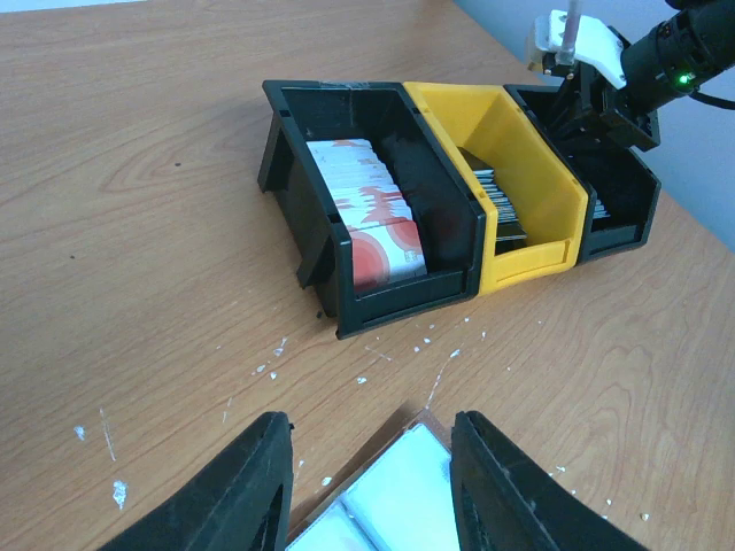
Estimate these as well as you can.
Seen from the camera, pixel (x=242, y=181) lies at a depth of 0.359 metres.
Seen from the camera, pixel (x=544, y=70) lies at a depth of 0.361 metres.
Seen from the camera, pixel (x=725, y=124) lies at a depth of 0.566 metres.
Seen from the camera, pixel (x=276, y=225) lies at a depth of 0.348 metres.
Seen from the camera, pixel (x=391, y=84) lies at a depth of 0.368 metres.
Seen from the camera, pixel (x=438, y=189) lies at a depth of 0.342 metres.
